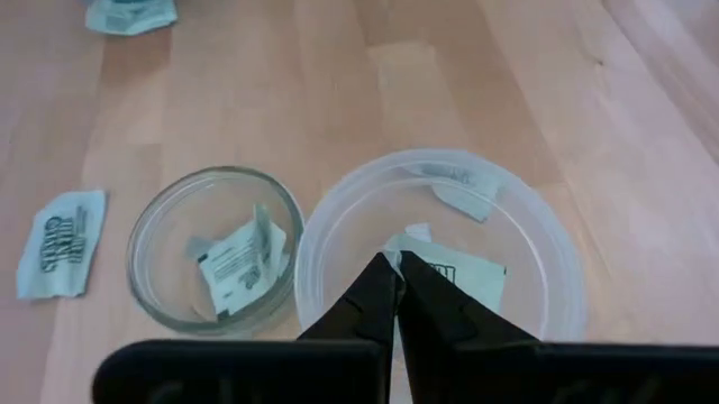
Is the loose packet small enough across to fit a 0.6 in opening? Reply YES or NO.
NO.
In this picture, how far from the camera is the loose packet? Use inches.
8
